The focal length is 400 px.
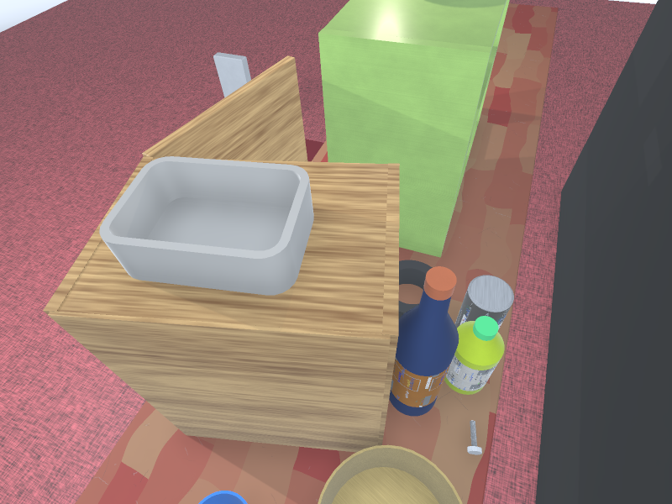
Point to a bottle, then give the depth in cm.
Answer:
(475, 355), 54.3 cm

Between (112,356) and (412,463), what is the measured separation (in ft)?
1.24

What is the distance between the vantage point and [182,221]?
398 millimetres

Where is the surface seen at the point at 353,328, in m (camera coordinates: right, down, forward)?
(0.014, 0.060, 0.317)

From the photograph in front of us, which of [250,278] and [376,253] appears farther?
[376,253]

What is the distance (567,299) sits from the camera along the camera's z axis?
1.50m

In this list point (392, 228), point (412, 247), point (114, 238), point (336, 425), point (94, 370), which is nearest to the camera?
point (114, 238)

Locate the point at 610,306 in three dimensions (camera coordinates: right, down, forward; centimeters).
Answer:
(74.9, 14.8, 110.4)

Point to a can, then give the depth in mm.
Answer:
(485, 300), 590 mm

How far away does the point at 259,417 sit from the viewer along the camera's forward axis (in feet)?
1.64

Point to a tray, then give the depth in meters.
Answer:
[216, 219], 0.397 meters

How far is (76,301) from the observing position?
0.35 m

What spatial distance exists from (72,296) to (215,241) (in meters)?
0.13

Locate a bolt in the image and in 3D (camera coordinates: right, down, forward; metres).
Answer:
(474, 443), at (0.194, 0.269, 0.569)

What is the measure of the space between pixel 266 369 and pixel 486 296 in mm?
361

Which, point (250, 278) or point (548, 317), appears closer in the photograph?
point (250, 278)

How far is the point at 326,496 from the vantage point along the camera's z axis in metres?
0.48

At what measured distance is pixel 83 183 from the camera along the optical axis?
2.34 meters

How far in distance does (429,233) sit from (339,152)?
227 mm

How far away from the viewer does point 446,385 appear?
63.6 centimetres

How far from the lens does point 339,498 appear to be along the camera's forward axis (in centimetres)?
54.1
